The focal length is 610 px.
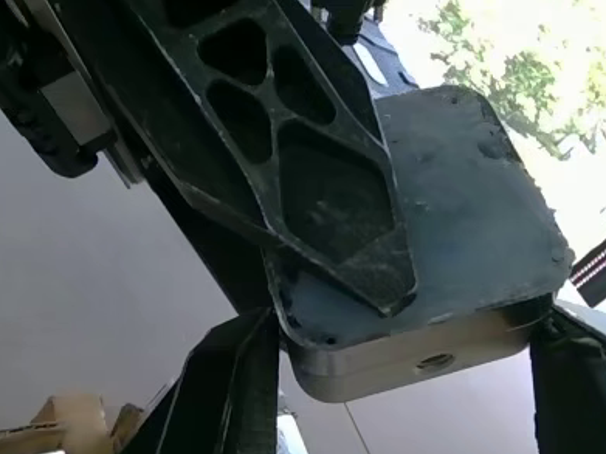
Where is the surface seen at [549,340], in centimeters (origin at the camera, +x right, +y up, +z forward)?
(3.7, -1.7, 8.9)

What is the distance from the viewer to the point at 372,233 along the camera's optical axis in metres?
0.086

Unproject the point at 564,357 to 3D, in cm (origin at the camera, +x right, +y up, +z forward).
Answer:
(3.7, -1.8, 8.2)

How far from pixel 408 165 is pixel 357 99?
0.018 metres

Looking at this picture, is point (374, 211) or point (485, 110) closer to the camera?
point (374, 211)

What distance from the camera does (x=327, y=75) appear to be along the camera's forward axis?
3.36 inches

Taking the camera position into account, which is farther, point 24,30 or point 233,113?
point 24,30

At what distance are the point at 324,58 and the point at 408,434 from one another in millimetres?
313

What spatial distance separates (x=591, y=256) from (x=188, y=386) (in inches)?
33.03

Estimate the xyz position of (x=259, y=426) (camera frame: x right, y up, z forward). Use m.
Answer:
(-0.006, -0.028, 0.085)

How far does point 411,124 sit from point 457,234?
0.024 m

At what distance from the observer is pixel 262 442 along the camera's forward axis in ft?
0.288

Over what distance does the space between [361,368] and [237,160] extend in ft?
0.111

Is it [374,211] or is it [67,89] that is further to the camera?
[67,89]

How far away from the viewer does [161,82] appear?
84mm

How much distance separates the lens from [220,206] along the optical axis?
0.264ft

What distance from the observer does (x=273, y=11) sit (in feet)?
0.277

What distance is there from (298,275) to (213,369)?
0.057 feet

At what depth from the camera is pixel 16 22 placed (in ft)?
0.348

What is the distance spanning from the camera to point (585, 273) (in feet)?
2.642

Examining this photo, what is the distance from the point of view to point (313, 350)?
81 millimetres
